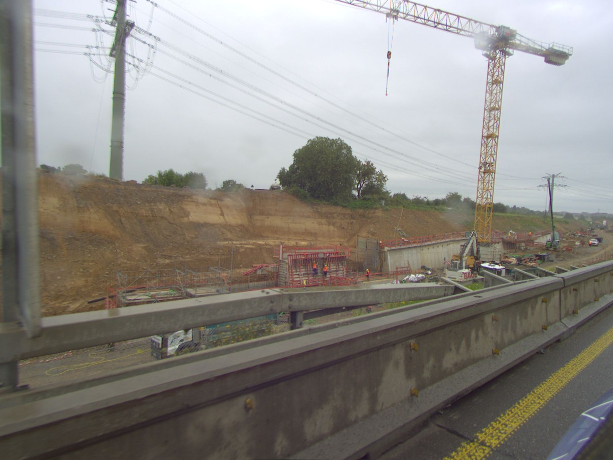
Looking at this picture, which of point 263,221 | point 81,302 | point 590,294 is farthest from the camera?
point 263,221

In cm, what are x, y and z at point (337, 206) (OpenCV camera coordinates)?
(646, -467, 7959)

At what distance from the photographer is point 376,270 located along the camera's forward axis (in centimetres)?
6061

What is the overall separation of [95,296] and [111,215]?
17285mm

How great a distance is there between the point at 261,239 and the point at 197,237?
12034 mm

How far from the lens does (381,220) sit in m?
70.6

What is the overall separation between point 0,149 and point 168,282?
127 feet

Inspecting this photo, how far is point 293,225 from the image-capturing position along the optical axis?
7404cm

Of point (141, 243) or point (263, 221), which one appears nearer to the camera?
point (141, 243)

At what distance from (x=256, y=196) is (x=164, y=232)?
2474 cm

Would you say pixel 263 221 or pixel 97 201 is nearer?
pixel 97 201

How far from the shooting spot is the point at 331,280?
50.3 m

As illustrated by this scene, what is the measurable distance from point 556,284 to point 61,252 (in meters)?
49.2

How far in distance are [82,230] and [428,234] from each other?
2285 inches

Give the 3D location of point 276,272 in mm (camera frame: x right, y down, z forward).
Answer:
(-3719, 5072, 47455)

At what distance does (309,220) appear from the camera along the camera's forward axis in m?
75.3

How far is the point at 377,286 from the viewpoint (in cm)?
4570

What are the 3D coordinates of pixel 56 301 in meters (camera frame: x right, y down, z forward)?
(-25.21, 6.94, 37.23)

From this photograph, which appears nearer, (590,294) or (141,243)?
(590,294)

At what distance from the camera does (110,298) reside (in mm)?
38417

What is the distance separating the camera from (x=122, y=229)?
5220 centimetres

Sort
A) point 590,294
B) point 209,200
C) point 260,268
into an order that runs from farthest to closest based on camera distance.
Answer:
point 209,200, point 260,268, point 590,294

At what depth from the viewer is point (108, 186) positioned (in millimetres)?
57966
